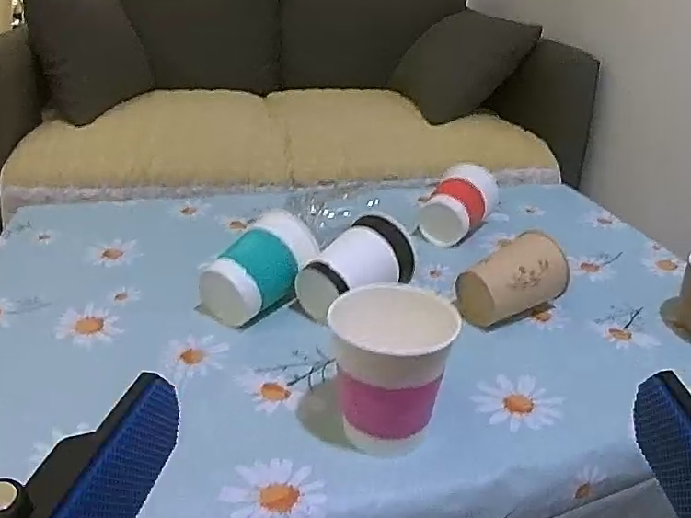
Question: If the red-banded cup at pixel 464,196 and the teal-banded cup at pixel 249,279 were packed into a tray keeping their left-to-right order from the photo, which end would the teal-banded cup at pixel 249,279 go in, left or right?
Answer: left

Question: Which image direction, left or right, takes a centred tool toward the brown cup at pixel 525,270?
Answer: right

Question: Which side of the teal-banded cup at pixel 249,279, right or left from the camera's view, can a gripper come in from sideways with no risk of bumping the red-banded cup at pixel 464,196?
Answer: left

